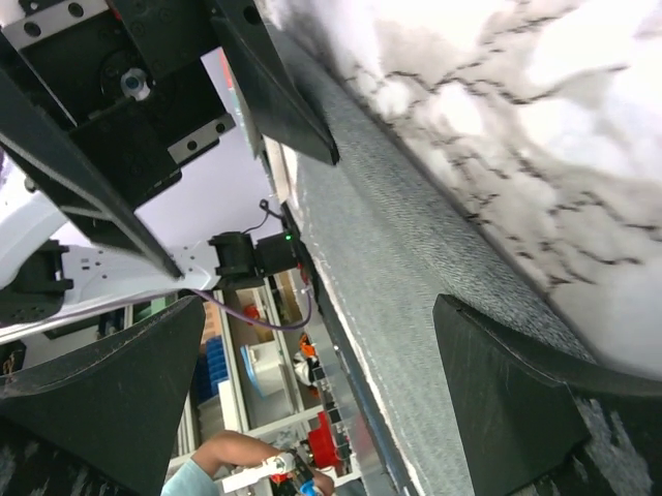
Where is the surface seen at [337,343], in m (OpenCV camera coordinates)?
(0.005, 0.125, 0.546)

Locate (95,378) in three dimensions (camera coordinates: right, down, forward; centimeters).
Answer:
(-4.9, 2.6, 8.2)

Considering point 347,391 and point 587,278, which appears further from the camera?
point 347,391

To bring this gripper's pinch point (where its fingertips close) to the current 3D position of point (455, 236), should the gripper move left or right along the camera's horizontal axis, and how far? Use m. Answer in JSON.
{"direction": "right", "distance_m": 0.045}

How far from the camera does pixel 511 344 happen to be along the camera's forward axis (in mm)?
94

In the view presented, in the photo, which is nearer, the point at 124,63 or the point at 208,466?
the point at 124,63

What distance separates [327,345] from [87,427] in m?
0.67

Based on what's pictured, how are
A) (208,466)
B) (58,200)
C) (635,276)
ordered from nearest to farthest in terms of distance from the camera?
1. (635,276)
2. (58,200)
3. (208,466)

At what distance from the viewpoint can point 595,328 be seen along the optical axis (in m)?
0.09

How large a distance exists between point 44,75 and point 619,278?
0.24m

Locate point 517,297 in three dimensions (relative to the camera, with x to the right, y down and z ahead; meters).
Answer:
(0.050, 0.013, 0.110)

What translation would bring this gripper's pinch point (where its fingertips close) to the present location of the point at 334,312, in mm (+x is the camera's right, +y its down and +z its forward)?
(7, 60, 369)

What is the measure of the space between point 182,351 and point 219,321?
9.026ft

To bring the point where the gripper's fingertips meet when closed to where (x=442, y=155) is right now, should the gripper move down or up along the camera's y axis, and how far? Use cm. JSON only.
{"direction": "up", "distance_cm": 5.1}

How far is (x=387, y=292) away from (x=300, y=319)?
265.5 centimetres

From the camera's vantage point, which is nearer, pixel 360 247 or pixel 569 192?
pixel 569 192

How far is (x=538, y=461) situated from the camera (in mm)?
74

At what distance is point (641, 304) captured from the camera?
77 mm

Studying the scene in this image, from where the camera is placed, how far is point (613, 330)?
0.280ft

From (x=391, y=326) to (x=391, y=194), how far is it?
0.371 feet

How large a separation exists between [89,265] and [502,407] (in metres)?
0.53

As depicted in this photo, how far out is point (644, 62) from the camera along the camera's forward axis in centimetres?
6.3

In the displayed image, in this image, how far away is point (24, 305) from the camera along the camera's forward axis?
434 mm

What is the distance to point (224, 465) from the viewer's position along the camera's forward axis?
41.71 inches

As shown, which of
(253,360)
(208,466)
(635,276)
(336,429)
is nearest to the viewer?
(635,276)

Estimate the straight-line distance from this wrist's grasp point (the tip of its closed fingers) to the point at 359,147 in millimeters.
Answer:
69

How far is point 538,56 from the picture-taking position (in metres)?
0.08
